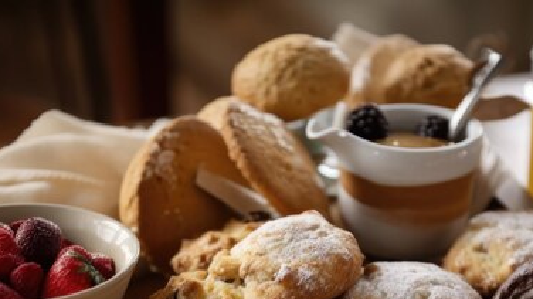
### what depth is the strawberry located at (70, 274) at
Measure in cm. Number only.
76.0

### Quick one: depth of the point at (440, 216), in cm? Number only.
89.7

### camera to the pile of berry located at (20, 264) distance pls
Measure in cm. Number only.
77.0

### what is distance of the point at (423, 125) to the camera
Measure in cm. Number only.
91.4

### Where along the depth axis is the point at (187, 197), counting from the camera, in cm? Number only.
88.1

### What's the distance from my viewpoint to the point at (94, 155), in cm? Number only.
92.9

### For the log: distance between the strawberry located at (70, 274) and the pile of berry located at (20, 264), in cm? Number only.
2.6

